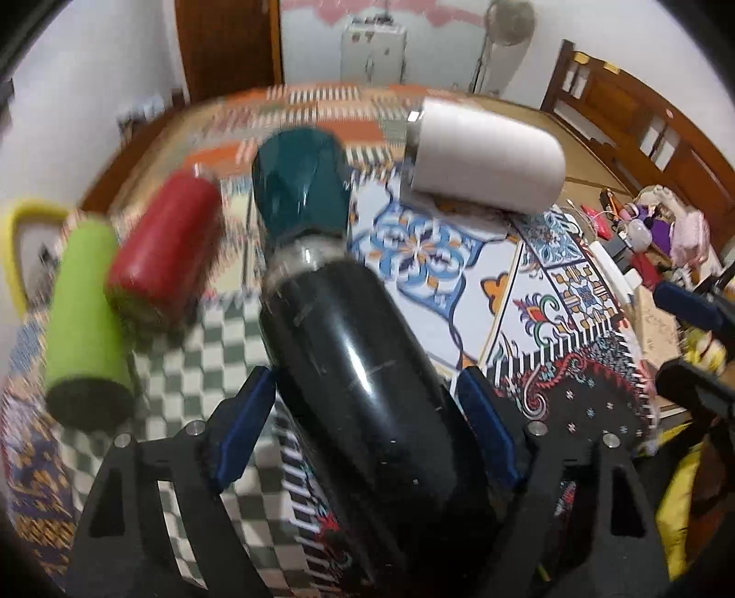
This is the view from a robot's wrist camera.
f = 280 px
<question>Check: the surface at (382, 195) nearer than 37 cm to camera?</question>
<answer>Yes</answer>
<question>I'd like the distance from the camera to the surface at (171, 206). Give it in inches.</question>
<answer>It's 5.8 in away.</answer>
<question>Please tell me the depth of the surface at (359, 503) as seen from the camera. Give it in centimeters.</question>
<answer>About 7.4 cm from the camera.</answer>
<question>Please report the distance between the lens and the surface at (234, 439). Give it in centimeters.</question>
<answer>7.0 cm.</answer>
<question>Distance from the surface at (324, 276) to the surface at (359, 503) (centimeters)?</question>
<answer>I get 8.8 cm.</answer>
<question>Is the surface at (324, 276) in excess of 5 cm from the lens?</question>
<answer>Yes</answer>
